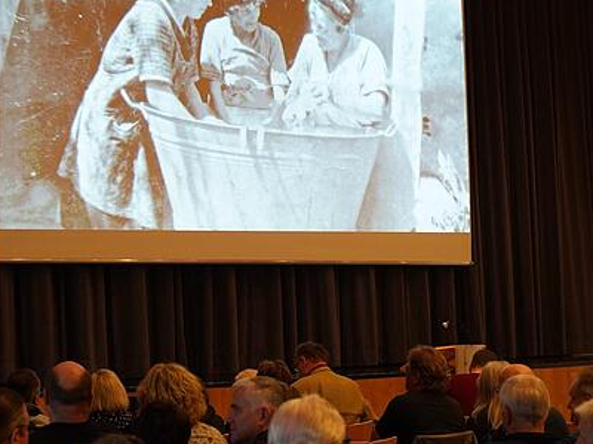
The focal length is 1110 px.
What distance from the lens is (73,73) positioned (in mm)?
8823

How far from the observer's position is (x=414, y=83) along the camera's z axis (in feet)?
35.0

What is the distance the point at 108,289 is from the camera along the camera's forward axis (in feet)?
30.9

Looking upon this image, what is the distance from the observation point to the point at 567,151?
12388mm

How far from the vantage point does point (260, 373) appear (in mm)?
6498

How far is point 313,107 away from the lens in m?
9.93

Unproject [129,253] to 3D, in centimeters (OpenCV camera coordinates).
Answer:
(-134, 26, 899)

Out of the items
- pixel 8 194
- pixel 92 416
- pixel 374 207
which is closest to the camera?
pixel 92 416

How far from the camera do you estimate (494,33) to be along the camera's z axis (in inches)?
466

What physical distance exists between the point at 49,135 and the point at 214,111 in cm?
142

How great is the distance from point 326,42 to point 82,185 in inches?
107

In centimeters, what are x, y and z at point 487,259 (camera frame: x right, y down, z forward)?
(201, 40, 1164)

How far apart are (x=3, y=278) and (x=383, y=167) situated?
3.55 meters

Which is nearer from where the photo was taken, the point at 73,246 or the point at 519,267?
the point at 73,246

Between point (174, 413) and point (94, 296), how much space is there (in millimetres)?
5883

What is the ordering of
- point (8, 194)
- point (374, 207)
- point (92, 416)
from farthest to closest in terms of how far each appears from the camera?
point (374, 207) → point (8, 194) → point (92, 416)

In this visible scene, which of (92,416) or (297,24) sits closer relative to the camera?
(92,416)

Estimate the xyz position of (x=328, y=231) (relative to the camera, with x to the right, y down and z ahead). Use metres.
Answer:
(0.29, 0.09, 9.99)

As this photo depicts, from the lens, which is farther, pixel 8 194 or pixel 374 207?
pixel 374 207

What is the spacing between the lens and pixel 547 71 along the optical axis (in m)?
12.3

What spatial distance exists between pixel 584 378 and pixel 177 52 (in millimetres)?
5455

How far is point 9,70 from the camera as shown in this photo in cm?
866

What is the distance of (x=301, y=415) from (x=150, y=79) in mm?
6513
